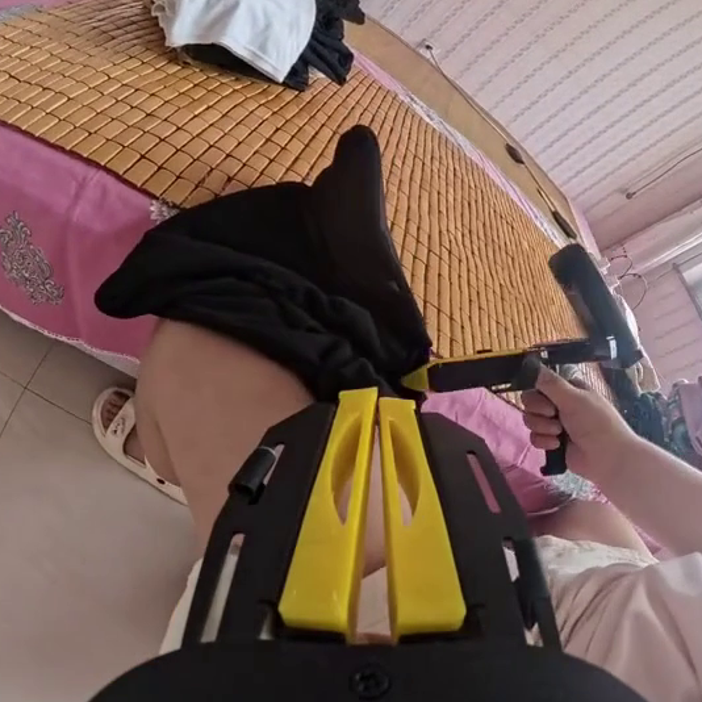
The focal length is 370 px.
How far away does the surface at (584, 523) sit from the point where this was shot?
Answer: About 20.3 inches.
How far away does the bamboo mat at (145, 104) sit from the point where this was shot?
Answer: About 15.4 inches.
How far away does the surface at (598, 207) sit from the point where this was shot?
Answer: About 79.1 inches.
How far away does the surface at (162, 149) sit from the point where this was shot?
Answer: About 14.8 inches.
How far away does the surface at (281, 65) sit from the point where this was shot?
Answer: About 19.8 inches.
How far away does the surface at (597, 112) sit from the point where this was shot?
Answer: About 61.8 inches.
